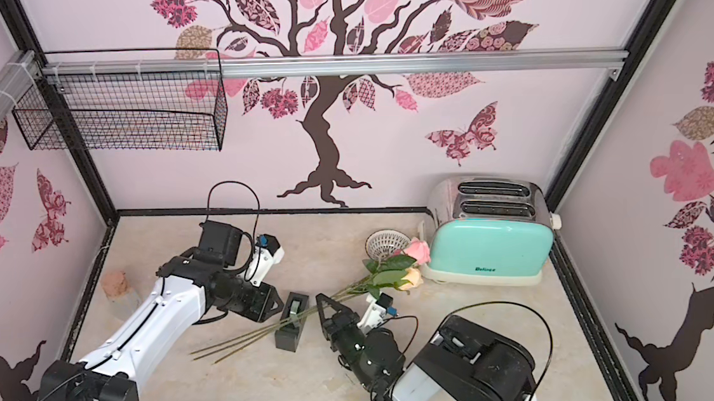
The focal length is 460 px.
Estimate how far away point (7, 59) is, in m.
0.864
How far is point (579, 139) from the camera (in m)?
1.094
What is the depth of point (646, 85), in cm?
93.8
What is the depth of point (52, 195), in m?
1.010
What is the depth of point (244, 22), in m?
0.895
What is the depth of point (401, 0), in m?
0.865
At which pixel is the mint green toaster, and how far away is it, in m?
(488, 231), 0.975 m
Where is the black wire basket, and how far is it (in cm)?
(134, 101), 95.7 cm
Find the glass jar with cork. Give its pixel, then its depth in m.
(117, 285), 0.948 m
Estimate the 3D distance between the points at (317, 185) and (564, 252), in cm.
67.2
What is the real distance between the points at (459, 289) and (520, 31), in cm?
55.3
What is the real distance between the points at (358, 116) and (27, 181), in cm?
69.8
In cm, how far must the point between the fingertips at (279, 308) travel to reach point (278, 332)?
9.7
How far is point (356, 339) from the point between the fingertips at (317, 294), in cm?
12.7
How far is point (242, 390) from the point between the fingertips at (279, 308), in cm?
19.6
